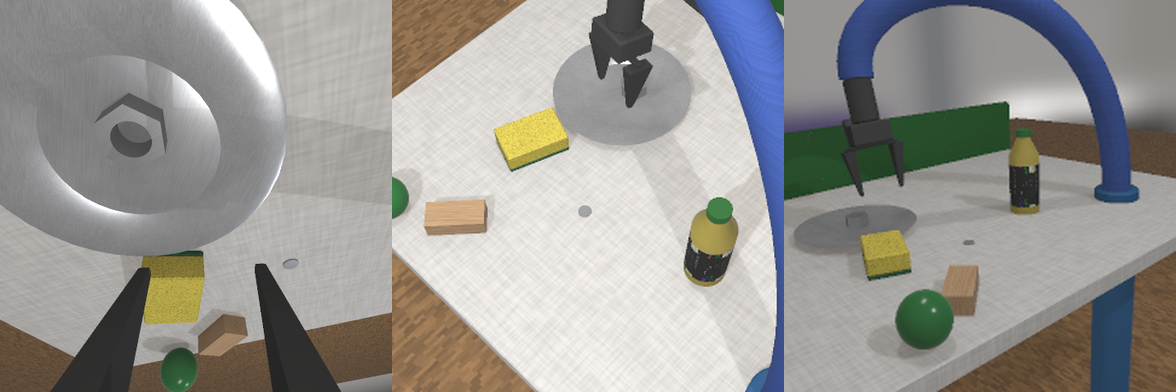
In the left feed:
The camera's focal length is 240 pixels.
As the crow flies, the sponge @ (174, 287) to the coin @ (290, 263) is 14.1cm.
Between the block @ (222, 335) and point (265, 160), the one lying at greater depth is the block @ (222, 335).
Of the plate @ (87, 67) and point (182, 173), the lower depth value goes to the plate @ (87, 67).
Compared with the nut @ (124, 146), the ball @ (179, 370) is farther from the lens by 22.0cm.
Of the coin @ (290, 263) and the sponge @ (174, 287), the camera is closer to the sponge.
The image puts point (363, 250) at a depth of 27.8cm.
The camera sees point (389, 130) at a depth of 17.9cm.
